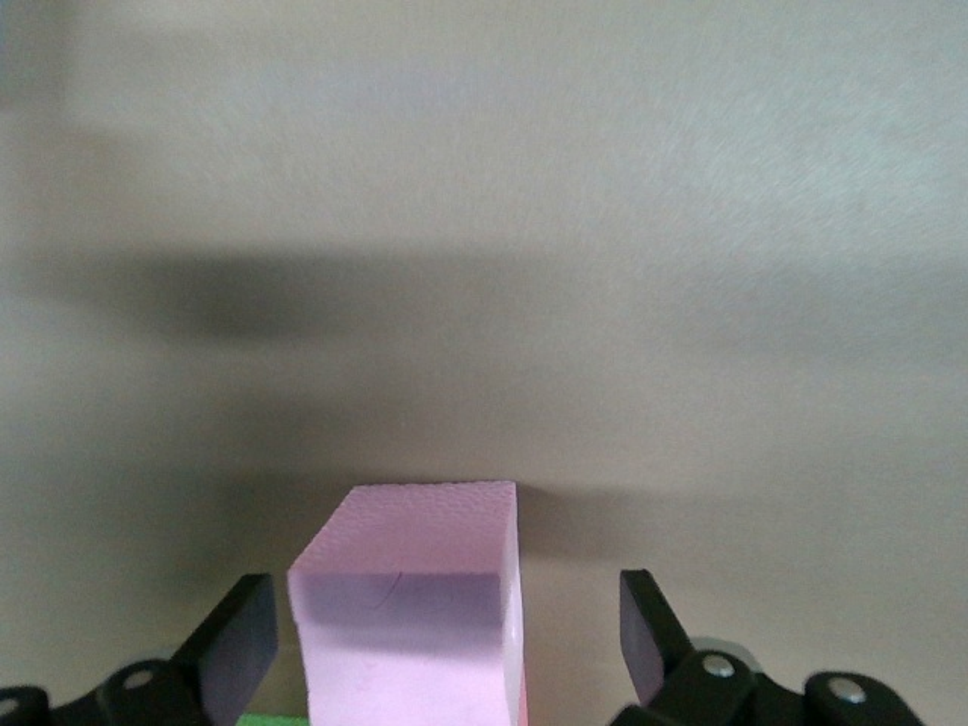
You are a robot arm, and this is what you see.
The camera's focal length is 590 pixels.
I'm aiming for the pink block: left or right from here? left
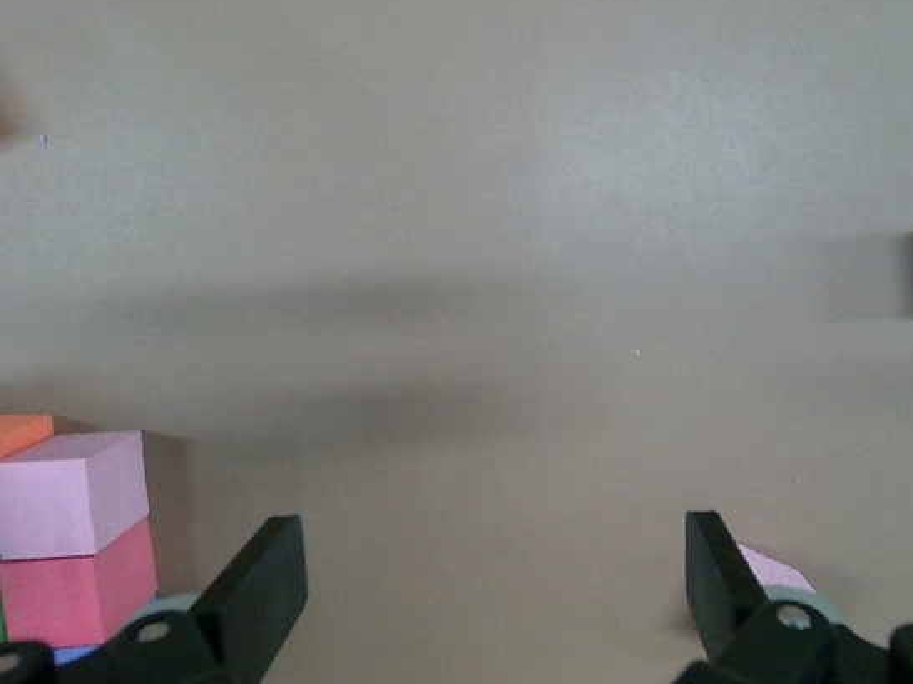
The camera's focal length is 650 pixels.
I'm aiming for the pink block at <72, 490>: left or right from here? left
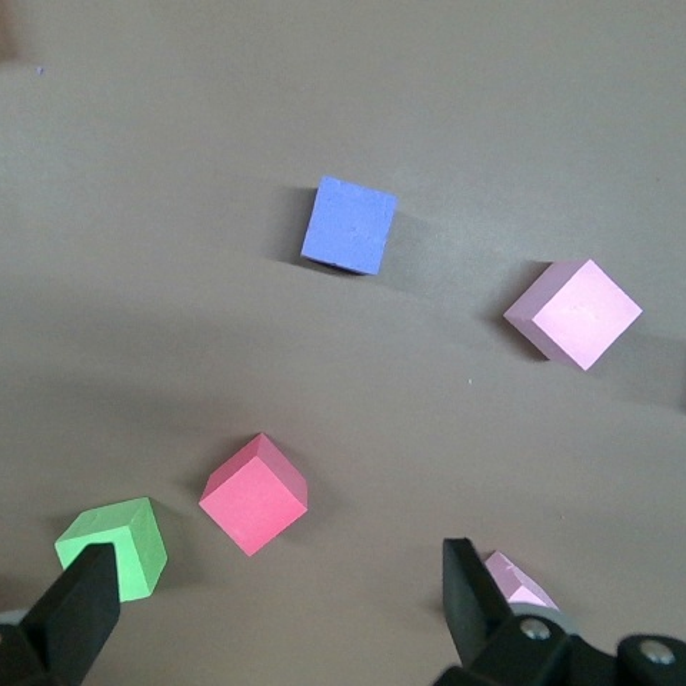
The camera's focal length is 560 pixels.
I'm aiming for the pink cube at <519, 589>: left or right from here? right
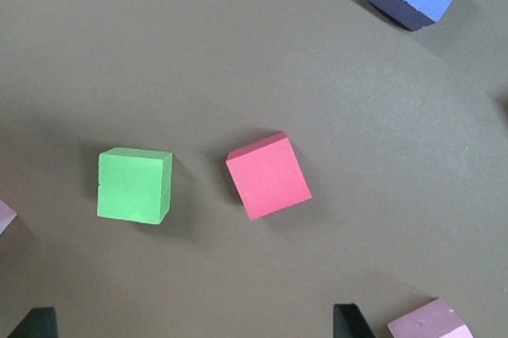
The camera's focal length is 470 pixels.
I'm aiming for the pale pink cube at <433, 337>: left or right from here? right
